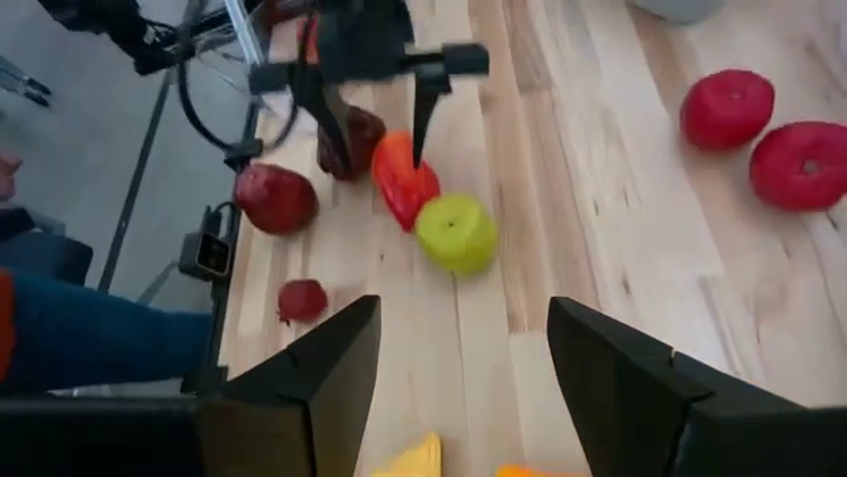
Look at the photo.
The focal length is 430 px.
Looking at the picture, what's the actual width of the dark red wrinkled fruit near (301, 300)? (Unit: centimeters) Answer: It's about 4.7 centimeters across.
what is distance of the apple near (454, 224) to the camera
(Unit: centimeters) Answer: I'd say 36.4 centimeters.
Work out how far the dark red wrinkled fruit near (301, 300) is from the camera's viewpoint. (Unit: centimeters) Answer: Maybe 41.6 centimeters.
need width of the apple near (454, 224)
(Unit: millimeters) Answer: The apple near (454, 224): about 70 millimeters.
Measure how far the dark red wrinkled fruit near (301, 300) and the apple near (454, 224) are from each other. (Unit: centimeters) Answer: Looks like 16.9 centimeters.
